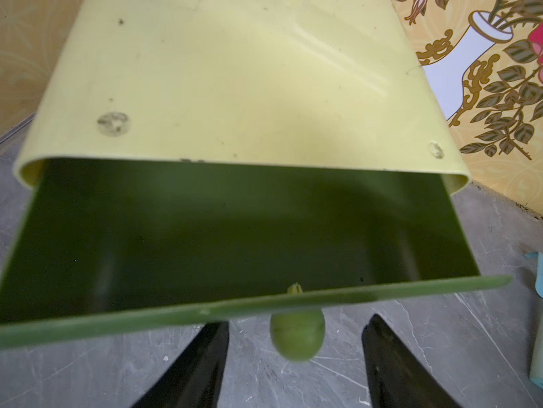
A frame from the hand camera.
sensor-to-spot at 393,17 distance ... 153 millimeters
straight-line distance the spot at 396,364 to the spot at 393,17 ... 198 millimeters
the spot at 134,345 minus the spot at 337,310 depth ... -43 millimeters
